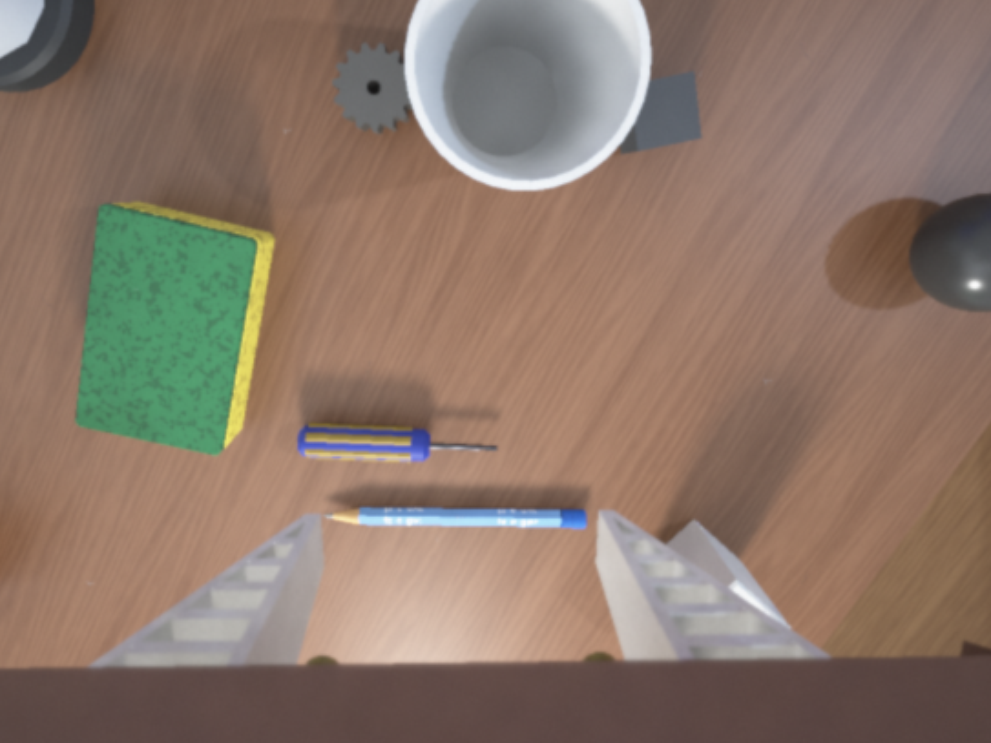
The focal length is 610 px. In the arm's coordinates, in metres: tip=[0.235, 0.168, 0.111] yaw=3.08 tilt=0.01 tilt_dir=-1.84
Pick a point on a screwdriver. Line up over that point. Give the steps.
Screwdriver: pixel (371, 442)
Spot straight below the gripper: (457, 332)
Error right in the image ≈ -0.046 m
Error up in the image ≈ -0.056 m
Image right, in the arm's axes = (cos(yaw), sin(yaw)) = (cos(3.08), sin(3.08)) = (-0.998, 0.062)
Image up, in the arm's axes = (-sin(yaw), cos(yaw)) = (-0.062, -0.998)
Move = error right × image right + error up × image up = -0.046 × (-0.998, 0.062) + (-0.056) × (-0.062, -0.998) = (0.049, 0.053) m
Target = tip + move = (0.235, 0.168) + (0.049, 0.053) = (0.284, 0.221) m
Distance to move = √(0.049² + 0.053²) = 0.072 m
Lined up before the move (within 0.02 m)? 0.072 ≥ 0.02, so no
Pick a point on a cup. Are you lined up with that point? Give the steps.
Cup: pixel (528, 59)
Spot straight below the gripper: (457, 332)
Error right in the image ≈ 0.035 m
Error up in the image ≈ 0.135 m
Image right, in the arm's axes = (cos(yaw), sin(yaw)) = (cos(3.08), sin(3.08)) = (-0.998, 0.062)
Image up, in the arm's axes = (-sin(yaw), cos(yaw)) = (-0.062, -0.998)
Move = error right × image right + error up × image up = 0.035 × (-0.998, 0.062) + 0.135 × (-0.062, -0.998) = (-0.043, -0.133) m
Target = tip + move = (0.235, 0.168) + (-0.043, -0.133) = (0.192, 0.035) m
Distance to move = √((-0.043)² + (-0.133)²) = 0.140 m
Lined up (within 0.02 m)? 0.140 ≥ 0.02, so no
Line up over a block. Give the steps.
Block: pixel (665, 115)
Spot straight below the gripper: (457, 332)
Error right in the image ≈ 0.095 m
Error up in the image ≈ 0.107 m
Image right, in the arm's axes = (cos(yaw), sin(yaw)) = (cos(3.08), sin(3.08)) = (-0.998, 0.062)
Image up, in the arm's axes = (-sin(yaw), cos(yaw)) = (-0.062, -0.998)
Move = error right × image right + error up × image up = 0.095 × (-0.998, 0.062) + 0.107 × (-0.062, -0.998) = (-0.101, -0.101) m
Target = tip + move = (0.235, 0.168) + (-0.101, -0.101) = (0.134, 0.067) m
Distance to move = √((-0.101)² + (-0.101)²) = 0.143 m
Lined up before the move (within 0.02 m)? 0.143 ≥ 0.02, so no
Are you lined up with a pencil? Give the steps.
Pencil: pixel (464, 517)
Spot straight below the gripper: (457, 332)
Error right in the image ≈ 0.003 m
Error up in the image ≈ -0.105 m
Image right, in the arm's axes = (cos(yaw), sin(yaw)) = (cos(3.08), sin(3.08)) = (-0.998, 0.062)
Image up, in the arm's axes = (-sin(yaw), cos(yaw)) = (-0.062, -0.998)
Move = error right × image right + error up × image up = 0.003 × (-0.998, 0.062) + (-0.105) × (-0.062, -0.998) = (0.004, 0.105) m
Target = tip + move = (0.235, 0.168) + (0.004, 0.105) = (0.239, 0.273) m
Distance to move = √(0.004² + 0.105²) = 0.105 m
Lined up (within 0.02 m)? 0.105 ≥ 0.02, so no
